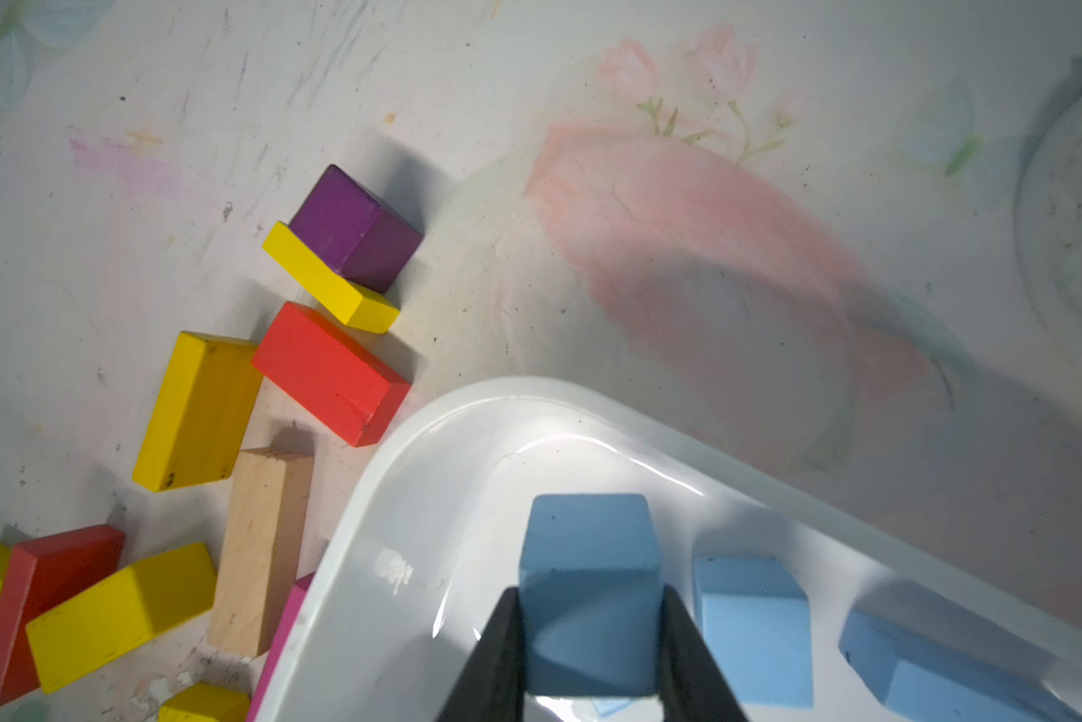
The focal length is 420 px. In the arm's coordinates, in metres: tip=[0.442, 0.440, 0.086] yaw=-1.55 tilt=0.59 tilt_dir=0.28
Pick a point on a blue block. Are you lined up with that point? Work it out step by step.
Blue block: pixel (588, 589)
Going straight down, the gripper lands at: (583, 603)
Gap right in the image ≈ 0.003 m
Gap up in the image ≈ 0.007 m
Image right, in the arm's axes = (cos(yaw), sin(yaw)) = (cos(-1.55), sin(-1.55)) = (0.021, -1.000)
Image up, in the arm's axes = (-sin(yaw), cos(yaw)) = (1.000, 0.021)
Move = gap right · image right + gap up · image up = 0.003 · (0.021, -1.000) + 0.007 · (1.000, 0.021) = (0.007, -0.003) m
Target = tip + move = (0.442, 0.440) + (0.007, -0.003) = (0.449, 0.437) m
Distance to move = √(0.007² + (-0.003)²) = 0.008 m
Lined up (within 0.02 m)? 0.008 < 0.02, so yes
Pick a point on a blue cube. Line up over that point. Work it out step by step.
Blue cube: pixel (748, 597)
Going straight down, the gripper lands at: (583, 603)
Gap right in the image ≈ 0.043 m
Gap up in the image ≈ -0.009 m
Image right, in the arm's axes = (cos(yaw), sin(yaw)) = (cos(-1.55), sin(-1.55)) = (0.021, -1.000)
Image up, in the arm's axes = (-sin(yaw), cos(yaw)) = (1.000, 0.021)
Move = gap right · image right + gap up · image up = 0.043 · (0.021, -1.000) + (-0.009) · (1.000, 0.021) = (-0.008, -0.043) m
Target = tip + move = (0.442, 0.440) + (-0.008, -0.043) = (0.434, 0.397) m
Distance to move = √((-0.008)² + (-0.043)²) = 0.044 m
Lined up before moving (within 0.02 m)? 0.044 ≥ 0.02, so no
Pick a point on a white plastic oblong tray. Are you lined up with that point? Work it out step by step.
White plastic oblong tray: pixel (421, 569)
Going straight down, the gripper lands at: (583, 603)
Gap right in the image ≈ -0.069 m
Gap up in the image ≈ -0.014 m (measured in the arm's xy plane; from this camera angle, the point appears above the landing spot)
Image right, in the arm's axes = (cos(yaw), sin(yaw)) = (cos(-1.55), sin(-1.55)) = (0.021, -1.000)
Image up, in the arm's axes = (-sin(yaw), cos(yaw)) = (1.000, 0.021)
Move = gap right · image right + gap up · image up = -0.069 · (0.021, -1.000) + (-0.014) · (1.000, 0.021) = (-0.015, 0.069) m
Target = tip + move = (0.442, 0.440) + (-0.015, 0.069) = (0.427, 0.509) m
Distance to move = √((-0.015)² + 0.069²) = 0.071 m
Lined up (within 0.02 m)? 0.071 ≥ 0.02, so no
